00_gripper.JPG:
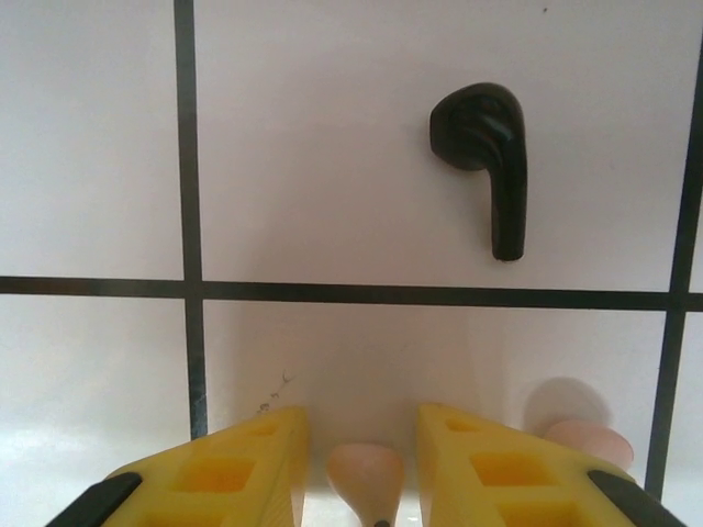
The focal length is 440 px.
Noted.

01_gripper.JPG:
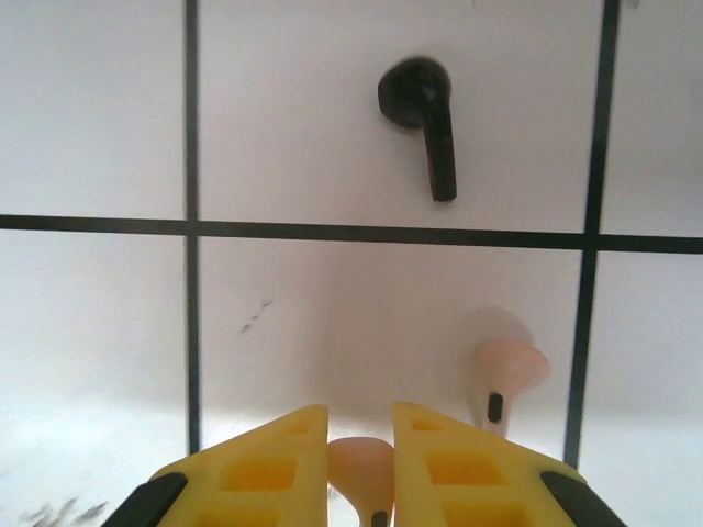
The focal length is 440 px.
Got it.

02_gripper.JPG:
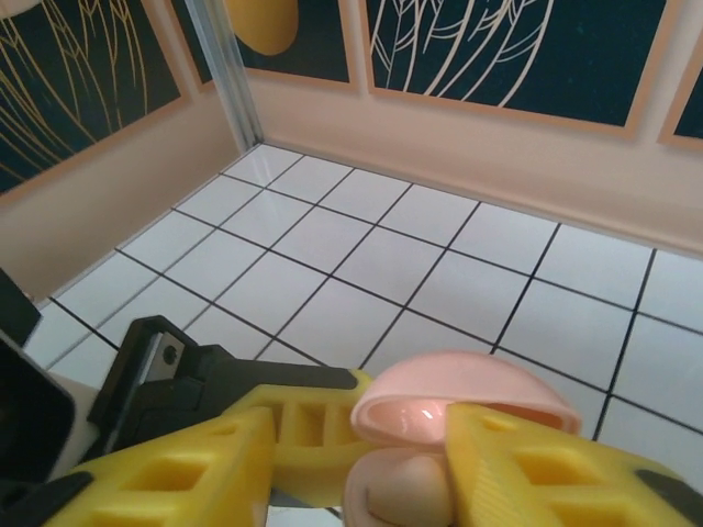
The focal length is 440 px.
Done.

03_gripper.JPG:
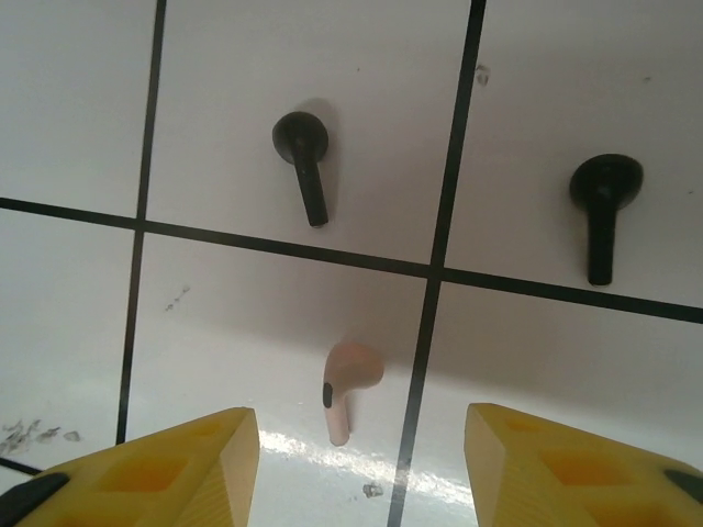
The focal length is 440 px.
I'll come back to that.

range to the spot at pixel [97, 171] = 14.9 cm
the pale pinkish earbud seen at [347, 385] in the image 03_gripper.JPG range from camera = 12.3 cm
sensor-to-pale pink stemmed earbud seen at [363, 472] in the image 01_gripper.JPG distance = 9.2 cm
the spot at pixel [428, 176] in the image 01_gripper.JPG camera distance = 10.5 cm
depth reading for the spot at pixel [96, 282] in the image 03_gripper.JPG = 15.2 cm
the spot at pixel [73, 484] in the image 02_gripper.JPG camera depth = 6.2 cm
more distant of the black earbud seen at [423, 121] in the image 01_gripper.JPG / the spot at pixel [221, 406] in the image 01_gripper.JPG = the spot at pixel [221, 406] in the image 01_gripper.JPG
